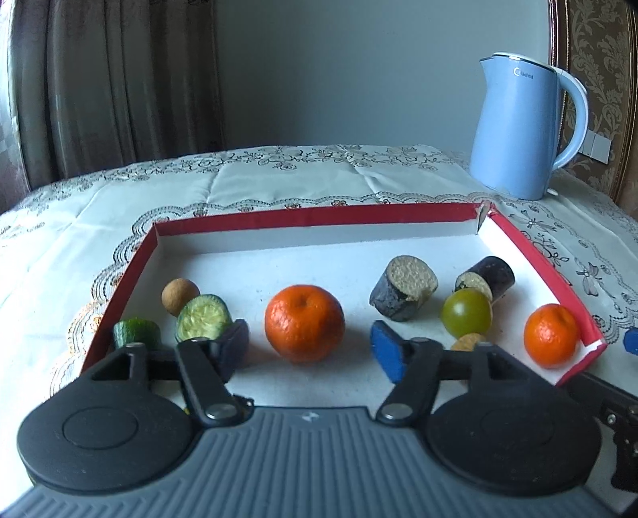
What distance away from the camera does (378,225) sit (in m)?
0.261

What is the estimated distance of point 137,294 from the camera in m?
0.184

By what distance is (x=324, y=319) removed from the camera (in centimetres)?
14.9

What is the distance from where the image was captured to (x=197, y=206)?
328 millimetres

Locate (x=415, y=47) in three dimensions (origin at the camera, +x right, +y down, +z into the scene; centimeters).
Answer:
(34.8, -73.9, 81.9)

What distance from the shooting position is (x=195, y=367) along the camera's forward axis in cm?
7.9

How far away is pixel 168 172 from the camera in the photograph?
434mm

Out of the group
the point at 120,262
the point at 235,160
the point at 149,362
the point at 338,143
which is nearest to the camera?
the point at 149,362

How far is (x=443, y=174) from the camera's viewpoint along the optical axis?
44.3cm

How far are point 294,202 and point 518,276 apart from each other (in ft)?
0.823

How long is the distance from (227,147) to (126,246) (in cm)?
107.1

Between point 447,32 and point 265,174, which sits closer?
point 265,174

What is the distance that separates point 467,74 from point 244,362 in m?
1.119

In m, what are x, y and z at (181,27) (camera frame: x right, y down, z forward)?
(-0.495, -0.847, 0.757)

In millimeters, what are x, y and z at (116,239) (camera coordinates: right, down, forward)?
(-219, -20, 270)

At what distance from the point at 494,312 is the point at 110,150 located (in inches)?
35.73

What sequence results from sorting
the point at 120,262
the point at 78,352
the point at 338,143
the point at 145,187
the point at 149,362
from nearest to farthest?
the point at 149,362
the point at 78,352
the point at 120,262
the point at 145,187
the point at 338,143

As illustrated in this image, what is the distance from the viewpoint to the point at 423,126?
3.236 feet

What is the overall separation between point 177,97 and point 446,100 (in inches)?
39.15

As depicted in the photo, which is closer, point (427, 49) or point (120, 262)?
point (120, 262)

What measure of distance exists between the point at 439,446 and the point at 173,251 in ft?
0.812

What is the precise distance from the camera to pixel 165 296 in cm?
17.7
